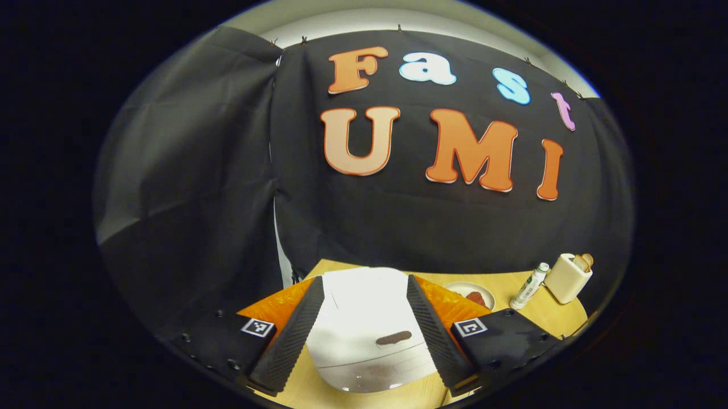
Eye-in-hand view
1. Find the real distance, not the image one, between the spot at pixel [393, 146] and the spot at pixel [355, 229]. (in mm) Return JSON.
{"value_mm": 419}
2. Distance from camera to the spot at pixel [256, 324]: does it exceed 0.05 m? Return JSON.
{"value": true}
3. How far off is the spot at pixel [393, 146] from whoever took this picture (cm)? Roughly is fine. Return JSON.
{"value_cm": 63}
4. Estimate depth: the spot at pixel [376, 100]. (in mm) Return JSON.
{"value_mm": 593}
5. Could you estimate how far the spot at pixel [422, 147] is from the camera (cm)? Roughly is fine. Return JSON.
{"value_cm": 60}
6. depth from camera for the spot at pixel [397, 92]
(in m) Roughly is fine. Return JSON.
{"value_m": 0.56}
